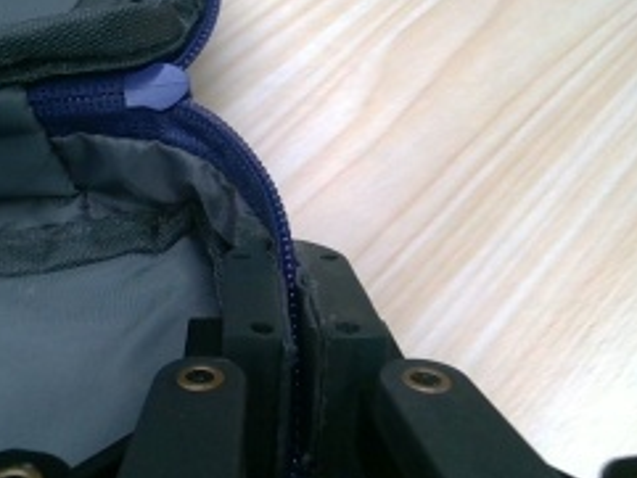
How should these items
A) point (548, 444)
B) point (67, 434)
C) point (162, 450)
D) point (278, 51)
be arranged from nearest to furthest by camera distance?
point (162, 450), point (67, 434), point (548, 444), point (278, 51)

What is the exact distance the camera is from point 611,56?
18.8cm

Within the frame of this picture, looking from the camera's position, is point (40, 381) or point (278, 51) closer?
point (40, 381)

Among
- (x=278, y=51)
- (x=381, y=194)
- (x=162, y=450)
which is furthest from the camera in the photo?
(x=278, y=51)

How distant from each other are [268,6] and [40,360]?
13.3 cm

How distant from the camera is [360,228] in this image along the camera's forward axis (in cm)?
15.2

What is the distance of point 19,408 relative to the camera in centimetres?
11.1

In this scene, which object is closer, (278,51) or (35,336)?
(35,336)

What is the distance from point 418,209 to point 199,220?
0.189ft

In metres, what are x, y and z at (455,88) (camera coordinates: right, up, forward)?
(0.039, 0.044, 0.178)

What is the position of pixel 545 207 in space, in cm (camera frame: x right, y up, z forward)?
(5.8, 0.8, 16.0)

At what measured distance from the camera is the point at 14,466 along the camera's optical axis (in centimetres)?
5.6

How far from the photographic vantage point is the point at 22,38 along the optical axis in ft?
0.369

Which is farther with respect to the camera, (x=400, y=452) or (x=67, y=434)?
(x=67, y=434)

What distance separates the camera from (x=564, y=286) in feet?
0.490

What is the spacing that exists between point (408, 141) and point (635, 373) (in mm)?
79

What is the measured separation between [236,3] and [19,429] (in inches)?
5.74

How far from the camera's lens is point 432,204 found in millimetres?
158

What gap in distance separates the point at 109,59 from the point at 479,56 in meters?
0.113

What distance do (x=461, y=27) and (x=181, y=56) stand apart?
0.096 m

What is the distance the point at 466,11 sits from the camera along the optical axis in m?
0.194

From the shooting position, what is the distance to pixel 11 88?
118mm

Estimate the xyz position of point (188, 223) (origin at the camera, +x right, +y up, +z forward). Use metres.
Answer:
(-0.033, 0.004, 0.143)
